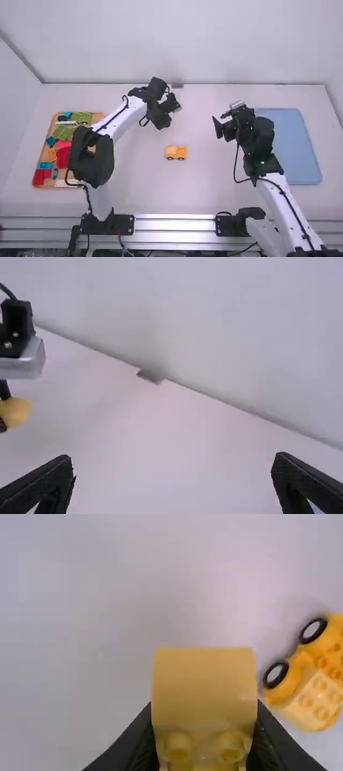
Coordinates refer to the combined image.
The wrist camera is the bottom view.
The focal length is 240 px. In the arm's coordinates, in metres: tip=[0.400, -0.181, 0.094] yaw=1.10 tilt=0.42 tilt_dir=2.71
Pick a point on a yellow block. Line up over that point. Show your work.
Yellow block: pixel (204, 687)
Going straight down, the gripper lands at: (204, 712)
Offset right in the image ≈ 0.000 m
Offset up in the image ≈ 0.016 m
Image right, in the arm's axes = (cos(yaw), sin(yaw)) = (cos(1.10), sin(1.10)) = (0.454, 0.891)
Image up, in the arm's axes = (-sin(yaw), cos(yaw)) = (-0.891, 0.454)
Move = offset right × image right + offset up × image up = 0.000 × (0.454, 0.891) + 0.016 × (-0.891, 0.454) = (-0.014, 0.007) m
Target = tip + move = (0.400, -0.181) + (-0.014, 0.007) = (0.386, -0.174) m
Length of the move = √((-0.014)² + 0.007²) = 0.016 m
Already lined up (within 0.02 m)? 0.016 < 0.02, so yes
